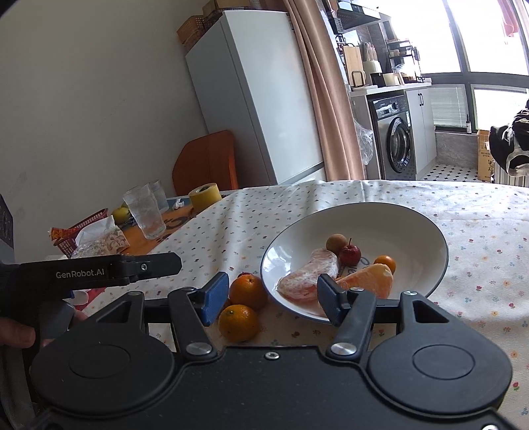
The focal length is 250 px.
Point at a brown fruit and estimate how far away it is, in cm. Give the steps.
Location: (335, 244)
Edge pixels: (329, 250), (342, 235)
Size in pixels = sqrt((342 - 329)^2 + (250 - 235)^2) = 20 px
Physical size: about 2.5 cm
Distance from the camera = focal length * physical size / size in pixels = 250 * 2.5 / 20 = 31.2 cm
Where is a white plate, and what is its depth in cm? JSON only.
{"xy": [397, 232], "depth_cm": 27.9}
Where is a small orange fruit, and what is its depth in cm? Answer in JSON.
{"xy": [237, 320], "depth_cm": 21.4}
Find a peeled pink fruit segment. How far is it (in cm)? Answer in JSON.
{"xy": [375, 278], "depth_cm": 20.7}
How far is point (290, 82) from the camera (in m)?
1.040
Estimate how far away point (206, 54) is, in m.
1.015
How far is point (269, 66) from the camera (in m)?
0.957
